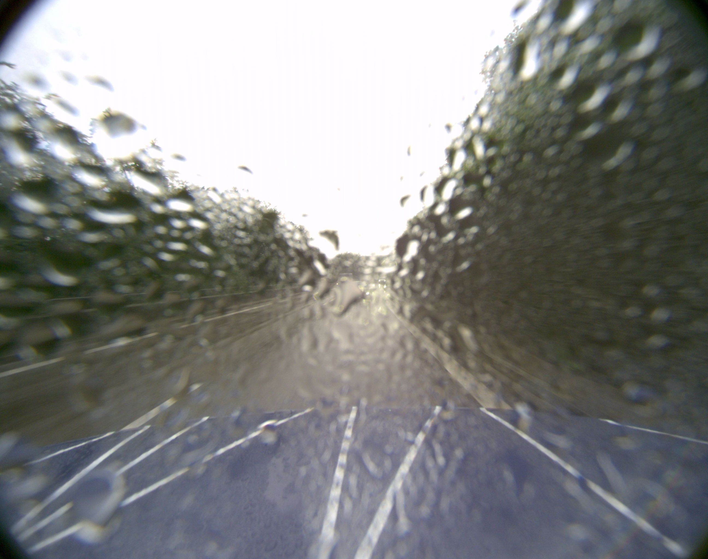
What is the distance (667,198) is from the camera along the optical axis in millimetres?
2846

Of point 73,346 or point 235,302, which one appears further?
point 235,302

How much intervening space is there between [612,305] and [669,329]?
66 cm

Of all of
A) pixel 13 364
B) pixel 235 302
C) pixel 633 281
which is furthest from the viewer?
pixel 235 302

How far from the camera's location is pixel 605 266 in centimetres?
335

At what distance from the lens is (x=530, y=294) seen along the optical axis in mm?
4745

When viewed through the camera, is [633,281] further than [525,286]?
No

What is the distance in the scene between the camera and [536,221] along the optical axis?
511 centimetres

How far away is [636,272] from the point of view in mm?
2978

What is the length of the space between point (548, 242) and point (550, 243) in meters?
0.17

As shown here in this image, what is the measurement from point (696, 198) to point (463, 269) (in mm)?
5679

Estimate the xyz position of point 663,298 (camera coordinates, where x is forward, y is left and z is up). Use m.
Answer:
(2.67, -3.31, -0.17)

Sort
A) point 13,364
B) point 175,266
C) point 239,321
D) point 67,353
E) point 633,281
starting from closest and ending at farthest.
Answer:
point 633,281, point 13,364, point 67,353, point 239,321, point 175,266

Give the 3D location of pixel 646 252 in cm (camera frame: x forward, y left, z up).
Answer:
(292, -342, 35)

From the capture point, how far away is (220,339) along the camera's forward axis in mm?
7442

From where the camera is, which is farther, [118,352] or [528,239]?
[118,352]

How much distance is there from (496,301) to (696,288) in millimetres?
3561

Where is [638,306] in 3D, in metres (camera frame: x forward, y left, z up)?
(2.87, -3.26, -0.28)

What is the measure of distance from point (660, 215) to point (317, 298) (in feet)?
70.2

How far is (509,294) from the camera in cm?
538

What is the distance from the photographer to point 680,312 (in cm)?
250

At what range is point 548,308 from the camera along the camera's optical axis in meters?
4.23

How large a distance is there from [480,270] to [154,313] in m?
11.7
